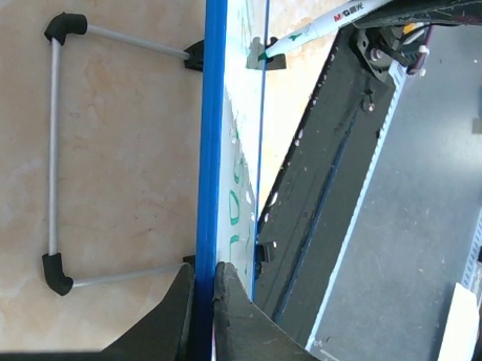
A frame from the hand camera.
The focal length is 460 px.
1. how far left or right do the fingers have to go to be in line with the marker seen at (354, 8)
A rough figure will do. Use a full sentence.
Centering the tool tip on the marker seen at (354, 8) calls for a sideways translation of 8 centimeters to the right.
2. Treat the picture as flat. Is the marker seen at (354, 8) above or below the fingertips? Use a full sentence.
The marker seen at (354, 8) appears above the fingertips in the picture.
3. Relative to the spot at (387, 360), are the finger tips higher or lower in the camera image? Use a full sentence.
In the camera image, the finger tips appear higher than the spot at (387, 360).
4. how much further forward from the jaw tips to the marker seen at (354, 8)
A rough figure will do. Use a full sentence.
Along the tool axis, the marker seen at (354, 8) sits beyond the tool tip by 15 centimeters.
